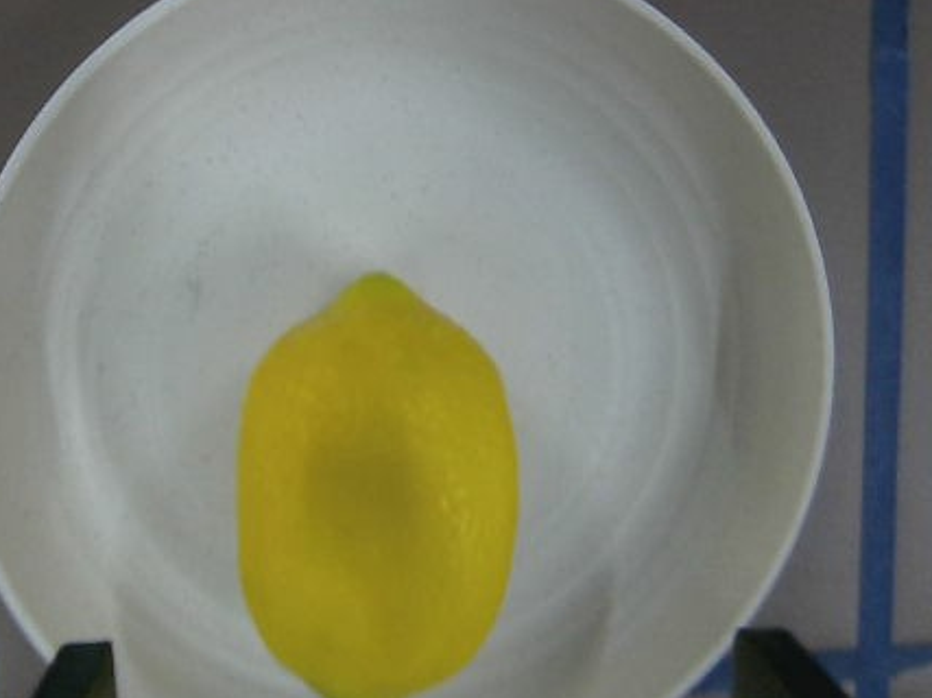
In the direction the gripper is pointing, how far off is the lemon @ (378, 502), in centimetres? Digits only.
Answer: 3.1
